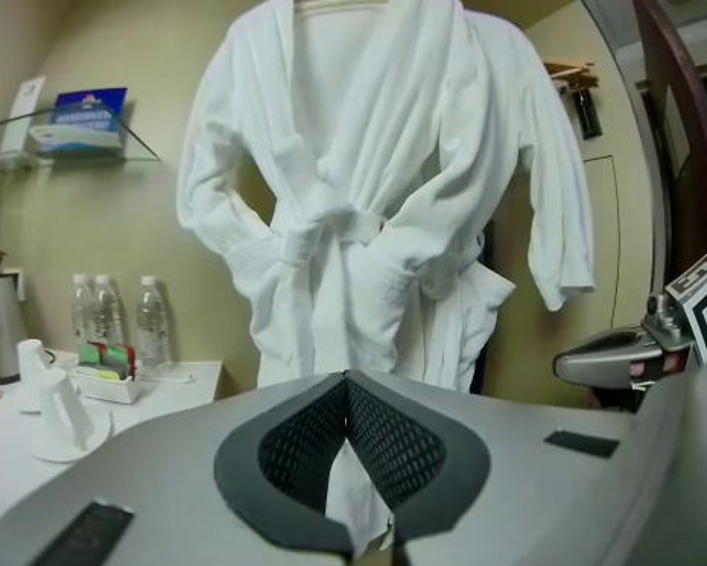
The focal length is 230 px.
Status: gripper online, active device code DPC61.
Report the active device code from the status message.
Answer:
The active device code is DPC61.
Could you estimate how far the bathrobe near (370, 177) is from the camera? Roughly is fine. Tell me briefly.
Answer:
Its depth is about 25 cm.
What's the distance to point (224, 146) from the camera position? Roughly is fine. Tell me briefly.
Answer:
The depth is 27 cm.
Which one is less deep in the scene, point (291, 375) or point (534, 347)? Tell me briefly.
Answer:
That's point (291, 375).
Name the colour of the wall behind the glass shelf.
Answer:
Beige or tan
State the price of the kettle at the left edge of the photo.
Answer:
I can't tell the kettle's price from the photo.
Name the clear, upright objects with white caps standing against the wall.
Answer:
They are plastic bottles.
